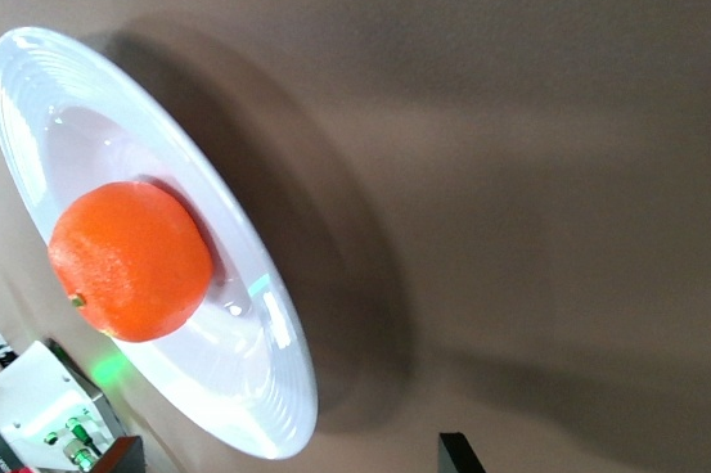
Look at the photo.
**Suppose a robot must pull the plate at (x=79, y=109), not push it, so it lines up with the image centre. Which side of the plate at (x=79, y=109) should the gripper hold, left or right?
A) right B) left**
A) right

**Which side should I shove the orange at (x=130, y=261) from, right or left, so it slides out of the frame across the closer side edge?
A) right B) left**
A) right

